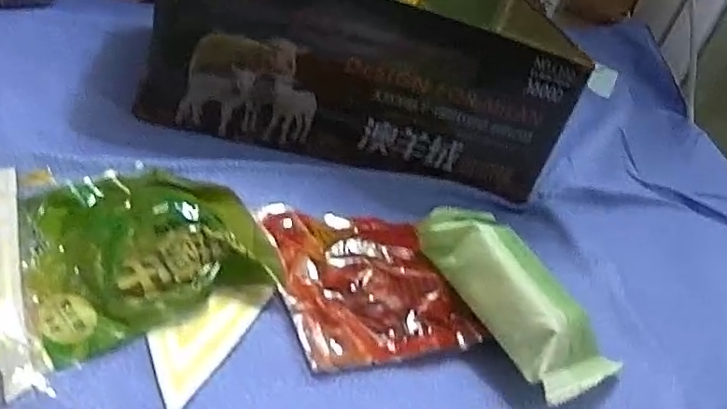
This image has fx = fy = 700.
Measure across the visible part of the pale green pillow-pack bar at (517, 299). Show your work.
True size ≈ 8.9 cm
Edges: (443, 207), (590, 389)
Size in the image = √((590 − 443)² + (389 − 207)²) = 234 px
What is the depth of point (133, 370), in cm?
19.8
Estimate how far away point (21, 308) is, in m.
0.17
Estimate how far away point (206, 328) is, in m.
0.22
